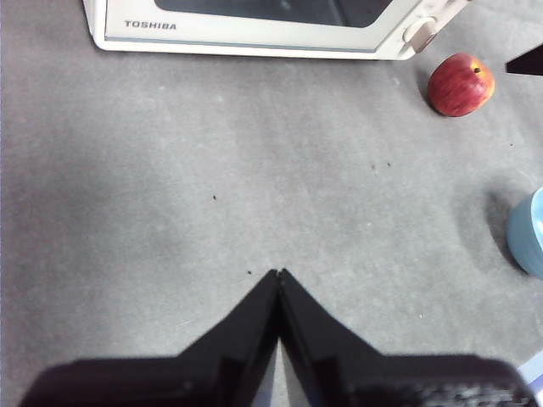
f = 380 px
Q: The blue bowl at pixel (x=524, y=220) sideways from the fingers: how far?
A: 11.1 inches to the right, roughly.
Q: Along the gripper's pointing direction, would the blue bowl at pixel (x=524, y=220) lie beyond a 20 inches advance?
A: no
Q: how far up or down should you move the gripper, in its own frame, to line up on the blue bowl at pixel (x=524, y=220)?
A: Shift 4.1 inches down.
